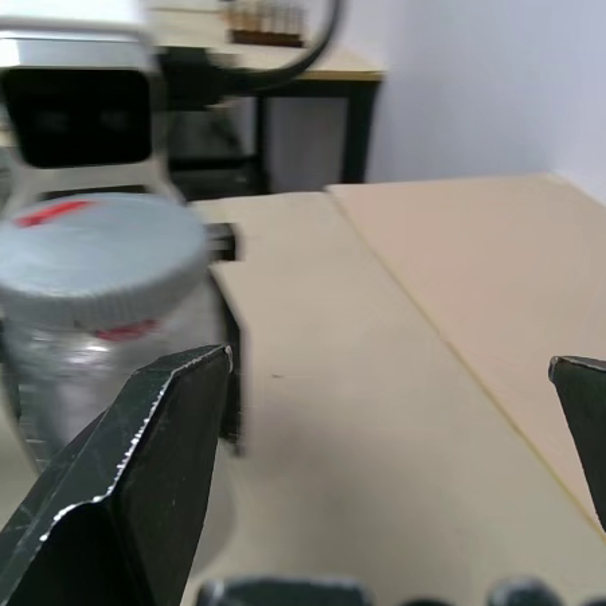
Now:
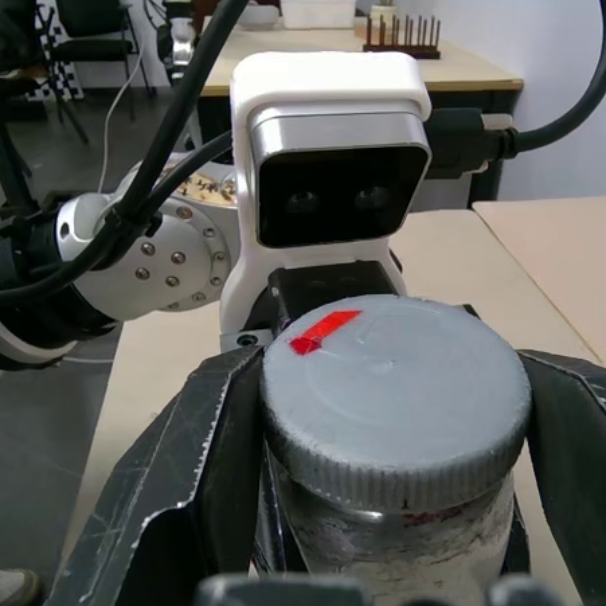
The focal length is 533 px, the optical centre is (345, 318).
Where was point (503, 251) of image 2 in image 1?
[350, 229]
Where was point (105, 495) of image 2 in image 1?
on the gripper
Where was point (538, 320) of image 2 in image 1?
[377, 288]
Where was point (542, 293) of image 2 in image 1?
[383, 265]
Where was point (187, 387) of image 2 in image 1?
on the gripper
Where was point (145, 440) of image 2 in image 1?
on the gripper
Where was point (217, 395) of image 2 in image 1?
on the gripper
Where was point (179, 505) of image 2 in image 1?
on the gripper
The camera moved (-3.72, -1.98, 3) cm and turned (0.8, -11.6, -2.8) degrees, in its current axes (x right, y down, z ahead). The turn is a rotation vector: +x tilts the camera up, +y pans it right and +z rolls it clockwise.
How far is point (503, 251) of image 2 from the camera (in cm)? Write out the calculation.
Match in image 1: (350, 229)
Lens distortion: small
Corrected for the turn = (350, 229) rotated by (-0.8, 11.6, 2.8) degrees = (464, 238)
Disparity in x = 464 − 503 = -39 px
Pixels from centre = 464 − 345 = 119 px
Depth = (focal length × move right − pixels from centre × move ahead) / disparity = (533 × (-3.72) − 119 × 3) / (-39) = (-1982.76 − 357) / (-39) = -2339.76 / (-39) = 60.0 cm
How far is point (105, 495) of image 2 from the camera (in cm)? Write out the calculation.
Match in image 1: it moves with the camera, so can't triangulate
Depth ≈ 6.2 cm
